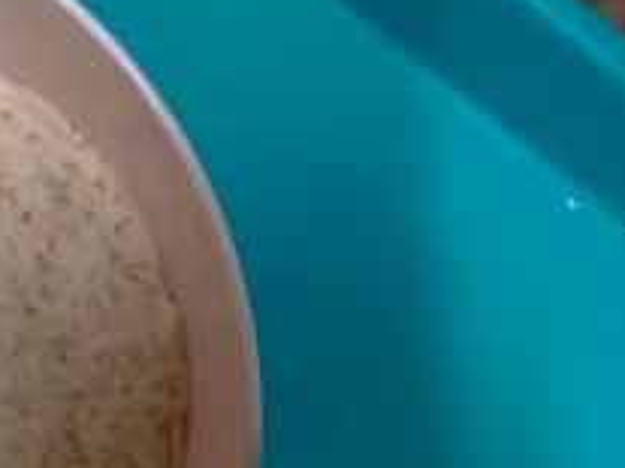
Quick sanity check: the spot at x=403, y=197 more than 0.3 m out from the camera?
a. Yes b. No
b.
How far into the scene is the spot at x=312, y=19, counting from the camera?
a. 0.26 m b. 0.15 m c. 0.45 m
b.
How far back from the lens is the spot at x=191, y=406?
a. 0.09 m b. 0.16 m c. 0.05 m d. 0.03 m
b.
How far apart are the spot at x=403, y=197 and the spot at x=191, y=406 in real space, point to point?
a. 0.05 m b. 0.02 m c. 0.01 m
a.
What depth would a depth sensor at the camera report for the spot at x=37, y=128?
a. 0.09 m b. 0.15 m
b.
